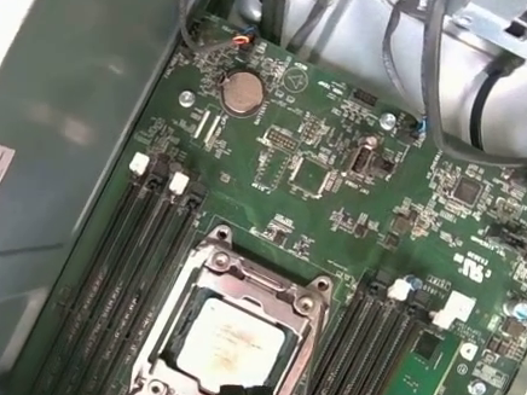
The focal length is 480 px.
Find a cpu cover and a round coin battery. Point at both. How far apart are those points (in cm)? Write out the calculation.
Cpu cover: pixel (302, 309), depth ≈ 23.1 cm
Round coin battery: pixel (243, 92), depth ≈ 23.4 cm
Gap in the image plane ≈ 10.9 cm
Depth gap = 23.4 − 23.1 = 0.3 cm
Total distance = √(gap in the image plane² + depth gap²) = √(10.9² + 0.3²) = 10.9 cm
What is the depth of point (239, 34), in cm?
21.9
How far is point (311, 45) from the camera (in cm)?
25.4
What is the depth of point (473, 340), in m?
0.240
